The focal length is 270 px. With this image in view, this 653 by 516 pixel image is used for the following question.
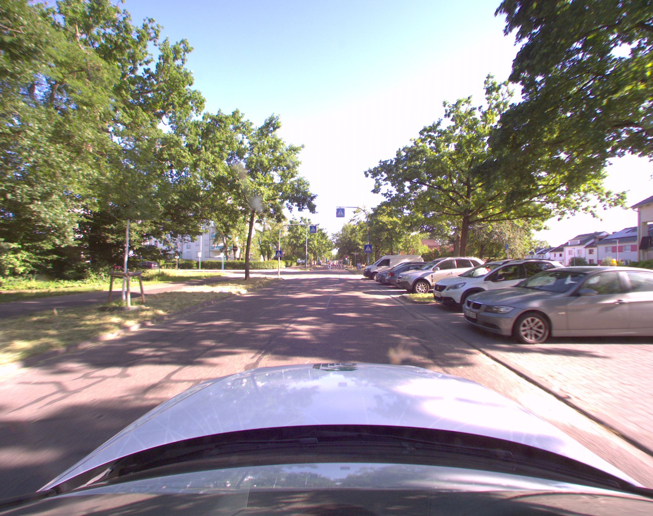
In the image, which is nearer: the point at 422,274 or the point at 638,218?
the point at 422,274

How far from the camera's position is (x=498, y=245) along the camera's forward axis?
117 ft

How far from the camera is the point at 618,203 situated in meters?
14.4

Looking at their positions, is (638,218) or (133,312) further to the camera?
(638,218)

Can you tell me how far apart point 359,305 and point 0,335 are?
8.29 meters

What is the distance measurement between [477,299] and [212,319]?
657 cm

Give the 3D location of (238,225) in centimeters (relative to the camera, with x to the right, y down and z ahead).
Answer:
(-936, -335, 2877)

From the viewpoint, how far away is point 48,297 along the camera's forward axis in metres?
10.3

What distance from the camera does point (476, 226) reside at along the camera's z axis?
32934mm

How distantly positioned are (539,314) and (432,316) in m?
2.65

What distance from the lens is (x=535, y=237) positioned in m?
43.6

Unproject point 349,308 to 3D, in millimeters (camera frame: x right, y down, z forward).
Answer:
(744, 1599, 8651)

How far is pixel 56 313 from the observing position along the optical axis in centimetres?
687

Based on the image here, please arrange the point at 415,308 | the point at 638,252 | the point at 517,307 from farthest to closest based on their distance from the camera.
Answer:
the point at 638,252
the point at 415,308
the point at 517,307

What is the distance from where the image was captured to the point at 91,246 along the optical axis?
19.8m

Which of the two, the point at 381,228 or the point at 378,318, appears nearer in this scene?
the point at 378,318

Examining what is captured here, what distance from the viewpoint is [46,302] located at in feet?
30.5

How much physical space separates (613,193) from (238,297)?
2109cm

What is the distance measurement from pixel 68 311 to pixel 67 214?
854 cm

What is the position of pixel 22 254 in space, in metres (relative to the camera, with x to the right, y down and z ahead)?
(-17.16, -0.16, 15.52)

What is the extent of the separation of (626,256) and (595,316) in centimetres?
6735

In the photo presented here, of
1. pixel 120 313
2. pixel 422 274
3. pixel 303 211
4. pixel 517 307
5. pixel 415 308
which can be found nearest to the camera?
pixel 517 307

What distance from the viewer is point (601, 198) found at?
1621cm
